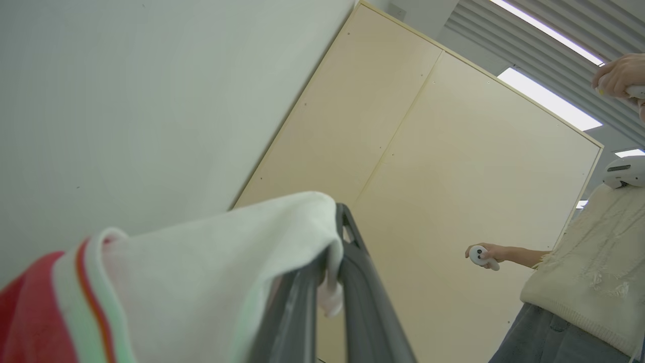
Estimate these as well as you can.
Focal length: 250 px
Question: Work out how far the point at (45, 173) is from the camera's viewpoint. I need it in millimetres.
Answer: 442

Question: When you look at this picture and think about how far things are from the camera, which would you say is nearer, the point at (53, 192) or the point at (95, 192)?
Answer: point at (53, 192)

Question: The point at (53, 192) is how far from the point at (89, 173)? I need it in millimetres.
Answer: 72

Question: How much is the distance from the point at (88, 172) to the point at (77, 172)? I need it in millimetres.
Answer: 24

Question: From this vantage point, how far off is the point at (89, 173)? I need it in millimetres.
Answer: 526

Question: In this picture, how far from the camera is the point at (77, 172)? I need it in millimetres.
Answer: 498

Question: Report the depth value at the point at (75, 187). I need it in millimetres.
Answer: 512

